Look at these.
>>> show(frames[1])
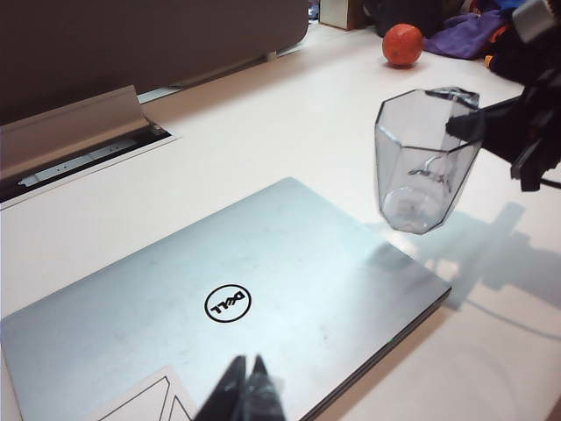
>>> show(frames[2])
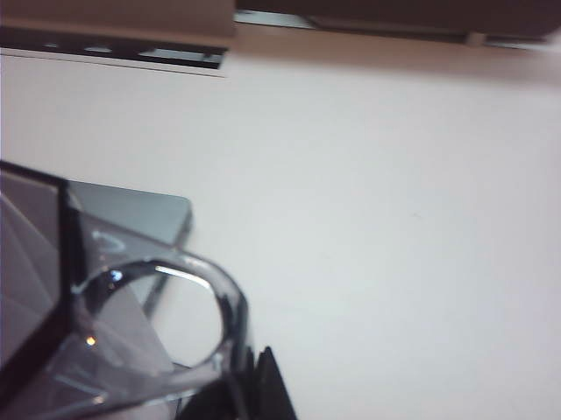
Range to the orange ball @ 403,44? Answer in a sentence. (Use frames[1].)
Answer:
The scene depth at the orange ball @ 403,44 is 751 mm.
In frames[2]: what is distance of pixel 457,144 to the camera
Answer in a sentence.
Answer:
In camera coordinates, pixel 457,144 has a depth of 378 mm.
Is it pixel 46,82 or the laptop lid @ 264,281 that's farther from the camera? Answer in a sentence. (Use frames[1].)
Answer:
For pixel 46,82 versus the laptop lid @ 264,281, the deeper object is pixel 46,82.
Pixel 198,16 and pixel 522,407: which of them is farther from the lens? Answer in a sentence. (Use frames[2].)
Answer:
Given pixel 198,16 and pixel 522,407, the farther one from the lens is pixel 198,16.
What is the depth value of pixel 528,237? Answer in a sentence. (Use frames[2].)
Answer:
The camera's distance to pixel 528,237 comes out to 300 mm.
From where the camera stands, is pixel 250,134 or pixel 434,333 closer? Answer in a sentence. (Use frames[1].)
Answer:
For pixel 250,134 versus pixel 434,333, closer to the camera is pixel 434,333.
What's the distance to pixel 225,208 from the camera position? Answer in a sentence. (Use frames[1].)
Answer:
The range from the camera to pixel 225,208 is 440 mm.
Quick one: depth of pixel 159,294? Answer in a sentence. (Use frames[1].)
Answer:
Pixel 159,294 has a depth from the camera of 353 mm.
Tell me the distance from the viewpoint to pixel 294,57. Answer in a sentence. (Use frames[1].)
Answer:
The camera sees pixel 294,57 at a depth of 862 mm.
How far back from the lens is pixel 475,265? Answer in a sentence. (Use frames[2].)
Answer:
Along the camera's viewing axis, pixel 475,265 is 279 mm out.
